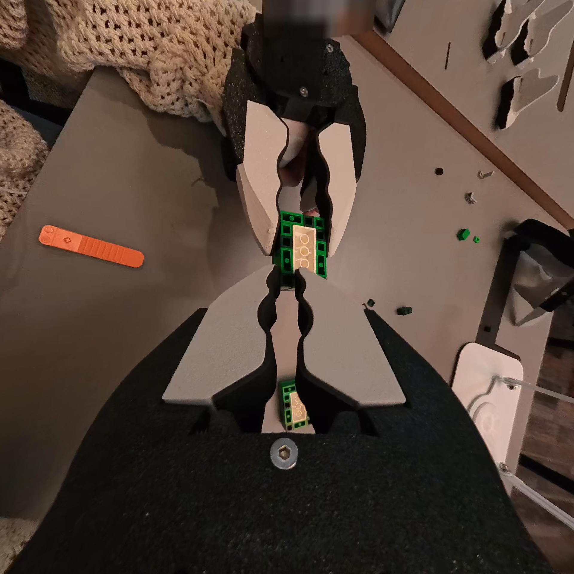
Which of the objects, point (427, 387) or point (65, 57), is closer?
point (427, 387)

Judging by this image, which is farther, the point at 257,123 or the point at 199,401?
the point at 257,123

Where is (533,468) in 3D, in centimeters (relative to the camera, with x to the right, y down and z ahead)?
(113.8, 83.8, 111.4)

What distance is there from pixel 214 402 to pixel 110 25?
0.284 m

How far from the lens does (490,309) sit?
396 millimetres

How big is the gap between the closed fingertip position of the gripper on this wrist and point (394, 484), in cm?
11.0

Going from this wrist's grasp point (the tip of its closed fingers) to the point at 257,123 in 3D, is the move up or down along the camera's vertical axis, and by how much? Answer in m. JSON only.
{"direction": "up", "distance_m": 0.090}

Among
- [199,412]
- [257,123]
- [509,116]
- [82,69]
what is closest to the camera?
[199,412]

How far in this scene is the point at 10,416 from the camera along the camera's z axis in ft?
0.637

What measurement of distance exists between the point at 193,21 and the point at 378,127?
233 mm

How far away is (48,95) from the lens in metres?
0.374

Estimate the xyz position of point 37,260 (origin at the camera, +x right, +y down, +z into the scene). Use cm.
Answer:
(-20.6, -2.2, 19.9)

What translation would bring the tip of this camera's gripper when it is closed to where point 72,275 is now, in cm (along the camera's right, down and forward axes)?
(-18.5, 0.0, 6.4)

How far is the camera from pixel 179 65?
19.0 centimetres

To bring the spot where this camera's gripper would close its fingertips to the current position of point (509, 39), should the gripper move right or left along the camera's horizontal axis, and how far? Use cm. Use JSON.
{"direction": "right", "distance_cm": 30.6}

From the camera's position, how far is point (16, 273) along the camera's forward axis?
0.195 meters

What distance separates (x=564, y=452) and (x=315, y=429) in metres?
2.685

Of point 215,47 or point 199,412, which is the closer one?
point 199,412

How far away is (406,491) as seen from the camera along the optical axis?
4.4cm

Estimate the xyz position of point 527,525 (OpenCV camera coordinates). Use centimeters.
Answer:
(160.7, 159.3, 160.7)

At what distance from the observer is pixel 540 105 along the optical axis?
40.4 centimetres

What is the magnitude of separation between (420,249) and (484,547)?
356 millimetres

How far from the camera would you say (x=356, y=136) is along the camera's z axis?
16.8cm

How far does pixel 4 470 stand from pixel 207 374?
0.268 metres

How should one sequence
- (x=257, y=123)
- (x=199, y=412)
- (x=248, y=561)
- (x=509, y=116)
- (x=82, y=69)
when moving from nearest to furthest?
1. (x=248, y=561)
2. (x=199, y=412)
3. (x=257, y=123)
4. (x=82, y=69)
5. (x=509, y=116)

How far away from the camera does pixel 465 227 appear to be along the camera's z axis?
37.3cm

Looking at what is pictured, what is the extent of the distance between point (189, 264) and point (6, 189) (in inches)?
6.28
